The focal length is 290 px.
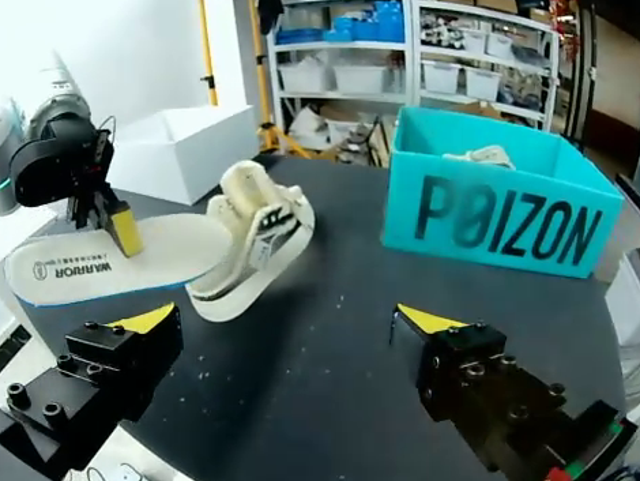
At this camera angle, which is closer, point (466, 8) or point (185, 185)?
point (185, 185)

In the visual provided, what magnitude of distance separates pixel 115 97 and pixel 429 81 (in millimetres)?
2164

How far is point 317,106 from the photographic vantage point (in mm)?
2470

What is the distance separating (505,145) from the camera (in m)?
0.51

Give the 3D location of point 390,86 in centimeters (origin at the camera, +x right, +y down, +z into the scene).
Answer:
(59.8, -121.4, 203.2)

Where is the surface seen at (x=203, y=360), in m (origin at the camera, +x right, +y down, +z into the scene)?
(-0.128, 0.141, 0.290)

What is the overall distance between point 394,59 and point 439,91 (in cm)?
44.3

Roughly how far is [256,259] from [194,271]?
10.9 centimetres

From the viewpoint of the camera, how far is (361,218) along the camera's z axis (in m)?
0.51

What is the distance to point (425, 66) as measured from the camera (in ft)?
5.69

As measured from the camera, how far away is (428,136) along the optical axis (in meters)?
0.57

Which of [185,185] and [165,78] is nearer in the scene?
[185,185]

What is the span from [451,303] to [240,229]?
0.991 ft

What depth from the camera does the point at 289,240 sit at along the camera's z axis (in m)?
0.41

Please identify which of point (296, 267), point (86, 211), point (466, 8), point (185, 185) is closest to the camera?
point (86, 211)

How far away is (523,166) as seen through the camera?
51.3 centimetres

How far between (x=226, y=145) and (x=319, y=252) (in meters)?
0.37

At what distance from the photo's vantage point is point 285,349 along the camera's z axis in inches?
12.09

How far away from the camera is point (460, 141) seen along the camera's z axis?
21.41 inches

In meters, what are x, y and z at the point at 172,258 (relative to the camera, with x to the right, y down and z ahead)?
(-0.138, 0.019, 0.245)

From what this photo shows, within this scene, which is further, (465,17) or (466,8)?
(465,17)

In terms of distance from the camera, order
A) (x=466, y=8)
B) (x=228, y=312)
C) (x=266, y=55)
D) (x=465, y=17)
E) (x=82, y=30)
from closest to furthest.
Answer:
(x=228, y=312), (x=82, y=30), (x=466, y=8), (x=465, y=17), (x=266, y=55)

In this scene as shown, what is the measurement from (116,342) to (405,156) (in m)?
0.35
